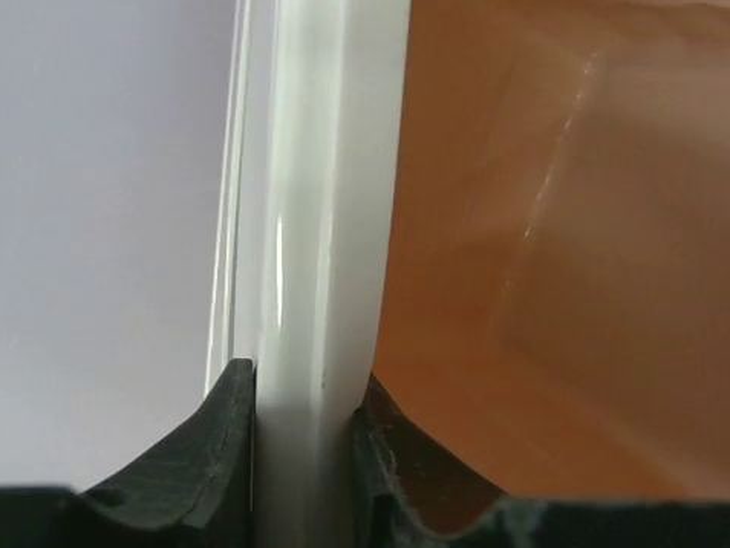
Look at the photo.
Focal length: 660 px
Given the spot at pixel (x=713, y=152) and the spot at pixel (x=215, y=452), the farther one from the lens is the spot at pixel (x=713, y=152).
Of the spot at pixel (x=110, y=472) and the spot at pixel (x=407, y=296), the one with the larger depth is the spot at pixel (x=110, y=472).
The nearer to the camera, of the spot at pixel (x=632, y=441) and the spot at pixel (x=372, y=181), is the spot at pixel (x=372, y=181).
